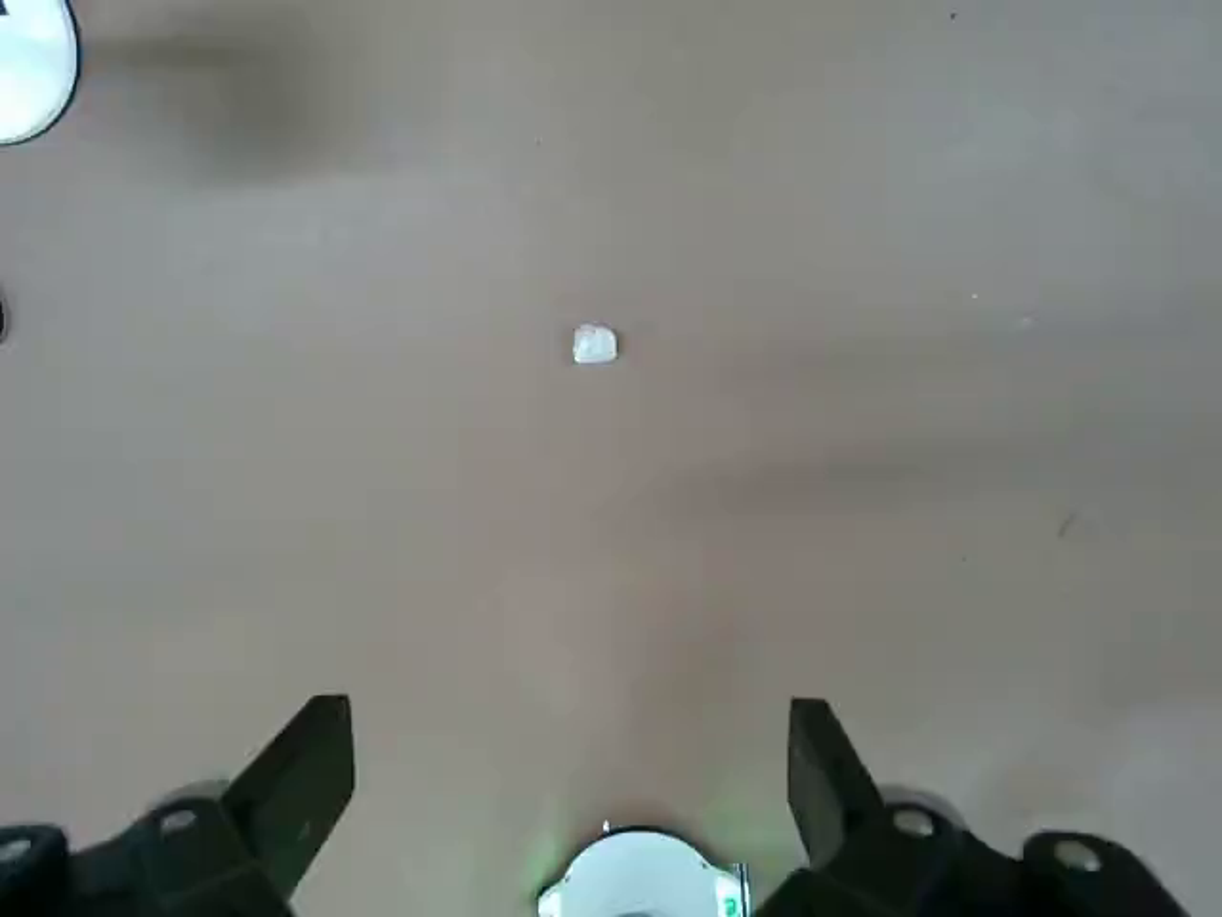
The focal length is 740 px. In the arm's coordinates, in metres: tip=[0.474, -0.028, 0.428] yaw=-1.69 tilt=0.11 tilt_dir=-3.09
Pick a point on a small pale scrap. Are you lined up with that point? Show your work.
Small pale scrap: at (596, 344)
Spot straight below the gripper: (603, 406)
Error right in the picture ≈ -0.005 m
Error up in the picture ≈ 0.048 m
Picture right, in the arm's axes = (cos(yaw), sin(yaw)) = (cos(-1.69), sin(-1.69)) = (-0.119, -0.993)
Picture up, in the arm's axes = (-sin(yaw), cos(yaw)) = (0.993, -0.119)
Move = error right × picture right + error up × picture up = -0.005 × (-0.119, -0.993) + 0.048 × (0.993, -0.119) = (0.048, -0.001) m
New position = tip + move = (0.474, -0.028) + (0.048, -0.001) = (0.522, -0.029) m
Distance to move = √(0.048² + (-0.001)²) = 0.048 m
Lined up (within 0.02 m)? 0.048 ≥ 0.02, so no
